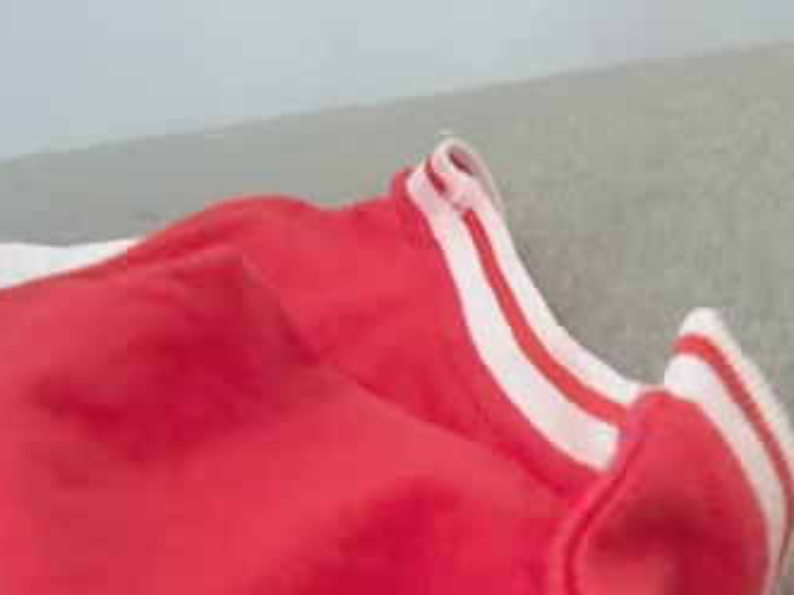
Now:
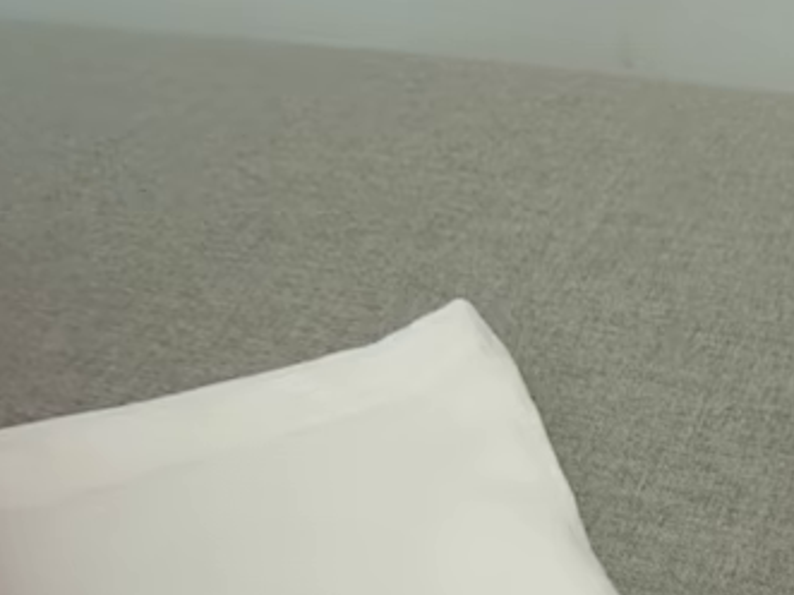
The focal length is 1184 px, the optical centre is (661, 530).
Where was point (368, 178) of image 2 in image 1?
[582, 138]
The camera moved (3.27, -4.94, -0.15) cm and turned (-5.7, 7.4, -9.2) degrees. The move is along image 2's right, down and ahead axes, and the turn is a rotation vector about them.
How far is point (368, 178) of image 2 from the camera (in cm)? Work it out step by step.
In image 1: (582, 138)
Lens distortion: small
Corrected for the turn = (582, 138) rotated by (5.7, -7.4, 9.2) degrees = (498, -25)
Parallax in y = -25 − 178 = -203 px
Pixels from centre = -25 − 530 = -555 px
Depth = (focal length × move down − pixels from centre × move ahead) ÷ parallax = (1184 × (-4.94) − (-555) × (-0.15)) ÷ (-203) = (-5848.96 − 83.25) ÷ (-203) = -5932.21 ÷ (-203) = 29.2 cm
